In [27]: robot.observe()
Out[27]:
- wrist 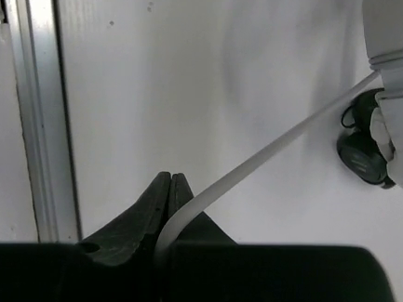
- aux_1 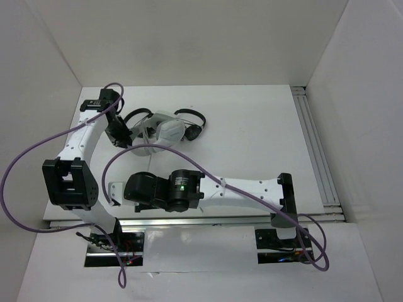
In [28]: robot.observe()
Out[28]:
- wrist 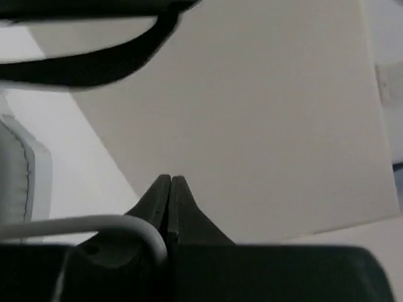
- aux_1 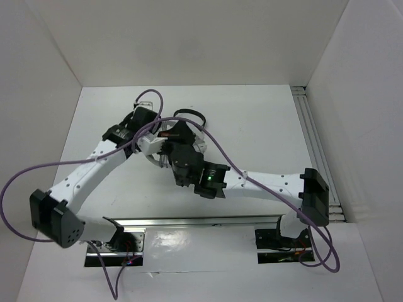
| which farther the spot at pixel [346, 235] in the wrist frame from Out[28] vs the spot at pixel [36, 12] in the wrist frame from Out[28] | spot at pixel [346, 235] in the wrist frame from Out[28] |
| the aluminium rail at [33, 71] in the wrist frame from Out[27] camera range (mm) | 310 |
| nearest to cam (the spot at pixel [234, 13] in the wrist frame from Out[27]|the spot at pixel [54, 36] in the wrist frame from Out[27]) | spot at pixel [54, 36] in the wrist frame from Out[27] |
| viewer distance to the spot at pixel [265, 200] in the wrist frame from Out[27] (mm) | 484 |
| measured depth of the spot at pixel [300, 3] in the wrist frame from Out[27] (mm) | 411 |
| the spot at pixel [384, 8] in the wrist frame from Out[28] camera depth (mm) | 805 |
